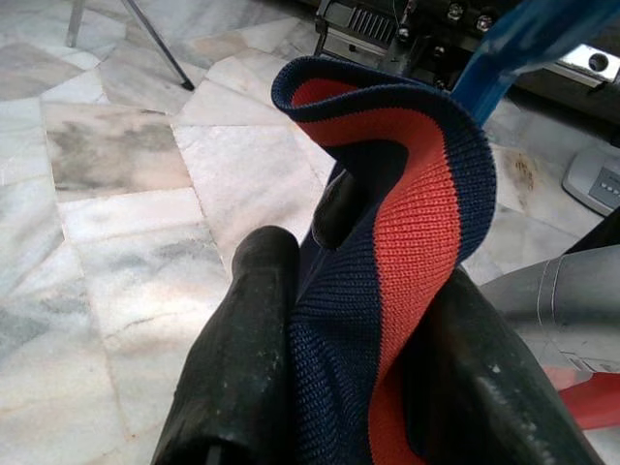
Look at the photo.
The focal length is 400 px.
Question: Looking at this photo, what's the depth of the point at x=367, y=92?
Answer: 6.4 cm

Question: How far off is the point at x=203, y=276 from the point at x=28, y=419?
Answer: 39.6 cm

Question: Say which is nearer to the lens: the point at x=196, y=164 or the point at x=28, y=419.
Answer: The point at x=28, y=419

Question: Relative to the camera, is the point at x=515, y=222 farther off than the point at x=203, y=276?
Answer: Yes

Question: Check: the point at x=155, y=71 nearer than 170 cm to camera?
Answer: Yes

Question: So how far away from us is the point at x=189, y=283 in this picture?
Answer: 86.8 cm

